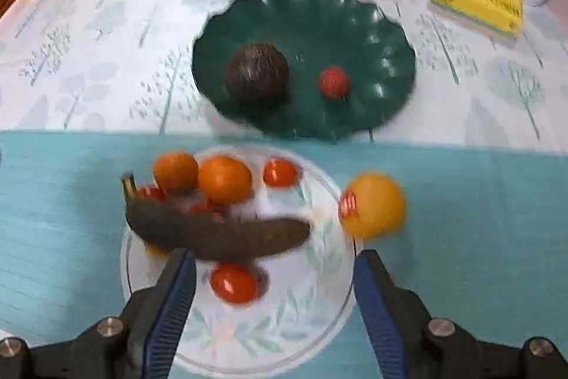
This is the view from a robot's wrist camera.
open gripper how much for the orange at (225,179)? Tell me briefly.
That'd be about 4 cm.
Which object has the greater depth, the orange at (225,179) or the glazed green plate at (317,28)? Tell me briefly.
Probably the glazed green plate.
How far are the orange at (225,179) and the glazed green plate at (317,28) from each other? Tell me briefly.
I'd say 24 cm.
